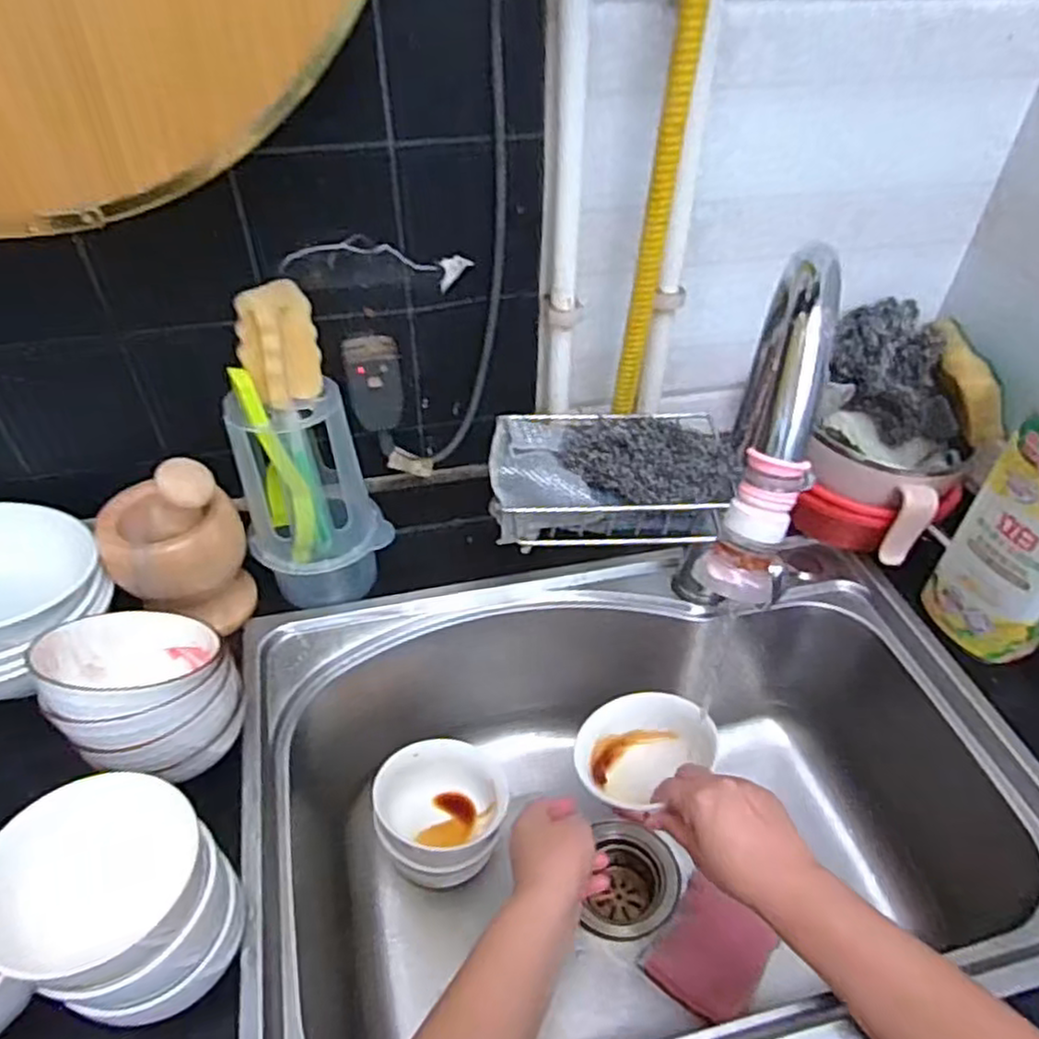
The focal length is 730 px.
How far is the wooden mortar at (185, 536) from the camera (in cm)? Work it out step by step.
Edge pixels: (134, 484), (237, 631)
Physical span ≈ 14.4 cm
Span in the image = √((237 - 134)² + (631 - 484)²) = 179 px
Distance = focal length · physical span / span in the image = 730 · 14.4 / 179 = 58.7 cm
